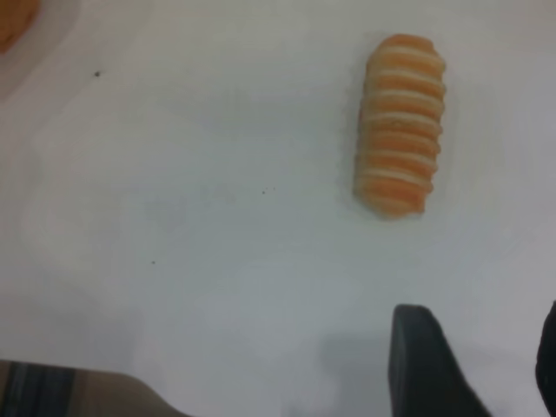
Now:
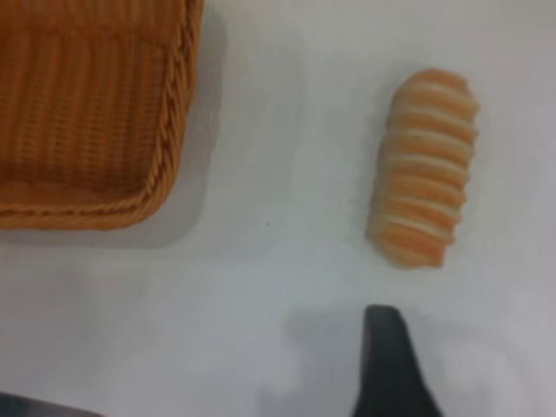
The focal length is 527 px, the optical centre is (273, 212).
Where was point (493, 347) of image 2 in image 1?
[480, 283]
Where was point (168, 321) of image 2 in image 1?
[179, 286]
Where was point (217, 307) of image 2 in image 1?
[222, 271]
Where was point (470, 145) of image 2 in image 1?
[440, 100]
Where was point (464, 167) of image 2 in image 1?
[436, 120]
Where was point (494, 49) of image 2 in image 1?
[457, 13]
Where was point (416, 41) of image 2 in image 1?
[384, 12]
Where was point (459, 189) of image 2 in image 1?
[433, 141]
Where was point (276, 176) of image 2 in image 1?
[266, 147]
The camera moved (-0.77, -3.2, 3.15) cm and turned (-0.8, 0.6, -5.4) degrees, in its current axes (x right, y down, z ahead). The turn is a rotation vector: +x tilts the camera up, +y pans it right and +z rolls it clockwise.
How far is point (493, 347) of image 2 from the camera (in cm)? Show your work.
Match in image 1: (480, 283)
Lens distortion: small
Without the rotation = (480, 283) rotated by (0.8, -0.6, 5.4) degrees = (466, 294)
Parallax in y = 294 - 347 = -53 px
Pixels from centre = 294 - 212 = 82 px
Depth = (focal length * move down - pixels from centre * move ahead) / parallax = (527 * (-3.2) - 82 * 3.15) / (-53) = (-1686.4 - 258.3) / (-53) = -1944.7 / (-53) = 36.7 cm
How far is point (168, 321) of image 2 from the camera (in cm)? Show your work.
Match in image 1: (179, 286)
Lens distortion: small
Without the rotation = (179, 286) rotated by (0.8, -0.6, 5.4) degrees = (167, 269)
Parallax in y = 269 - 321 = -52 px
Pixels from centre = 269 - 212 = 57 px
Depth = (focal length * move down - pixels from centre * move ahead) / parallax = (527 * (-3.2) - 57 * 3.15) / (-52) = (-1686.4 - 179.55) / (-52) = -1865.95 / (-52) = 35.9 cm
